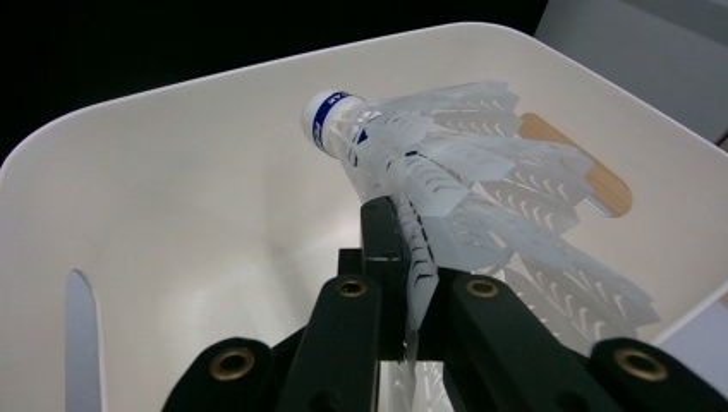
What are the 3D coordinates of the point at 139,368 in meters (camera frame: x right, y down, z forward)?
(-0.108, 0.079, 0.180)

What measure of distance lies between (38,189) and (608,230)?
27.2 centimetres

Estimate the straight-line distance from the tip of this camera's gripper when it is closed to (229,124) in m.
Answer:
0.126

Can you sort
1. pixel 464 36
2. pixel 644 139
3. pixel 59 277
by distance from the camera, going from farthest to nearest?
pixel 464 36, pixel 644 139, pixel 59 277

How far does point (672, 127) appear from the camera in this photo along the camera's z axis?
0.164 m

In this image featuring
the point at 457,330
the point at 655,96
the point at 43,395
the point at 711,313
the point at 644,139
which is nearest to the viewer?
the point at 457,330

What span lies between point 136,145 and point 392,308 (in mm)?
160

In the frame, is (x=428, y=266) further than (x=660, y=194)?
No

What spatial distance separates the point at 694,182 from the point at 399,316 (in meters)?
0.162

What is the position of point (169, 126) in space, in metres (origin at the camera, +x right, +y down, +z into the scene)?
(-0.095, -0.039, 0.181)

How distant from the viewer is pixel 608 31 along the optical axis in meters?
1.171

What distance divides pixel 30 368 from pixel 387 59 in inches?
8.04

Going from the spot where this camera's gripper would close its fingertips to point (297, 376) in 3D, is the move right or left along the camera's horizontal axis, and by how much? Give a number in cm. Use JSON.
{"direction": "left", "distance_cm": 1.7}

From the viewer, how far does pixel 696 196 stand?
0.162 meters

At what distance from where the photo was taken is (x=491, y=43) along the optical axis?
22.7cm

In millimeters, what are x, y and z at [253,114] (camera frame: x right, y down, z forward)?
(-59, -49, 200)

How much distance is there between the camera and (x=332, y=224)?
0.288 meters

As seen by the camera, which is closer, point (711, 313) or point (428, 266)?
point (428, 266)

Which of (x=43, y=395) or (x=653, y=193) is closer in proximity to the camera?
(x=43, y=395)

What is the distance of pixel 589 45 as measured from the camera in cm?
123.1

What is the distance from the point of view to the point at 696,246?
0.536ft

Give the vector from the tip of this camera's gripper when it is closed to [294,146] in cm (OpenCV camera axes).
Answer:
(-5.1, -4.3, 11.6)

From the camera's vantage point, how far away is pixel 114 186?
0.597 ft

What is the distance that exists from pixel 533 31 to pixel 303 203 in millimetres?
1281

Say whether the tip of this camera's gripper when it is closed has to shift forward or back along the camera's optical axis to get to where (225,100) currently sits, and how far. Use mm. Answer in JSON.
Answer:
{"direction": "forward", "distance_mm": 75}

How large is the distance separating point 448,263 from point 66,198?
0.168 metres

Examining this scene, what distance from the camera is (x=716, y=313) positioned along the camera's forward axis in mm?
264
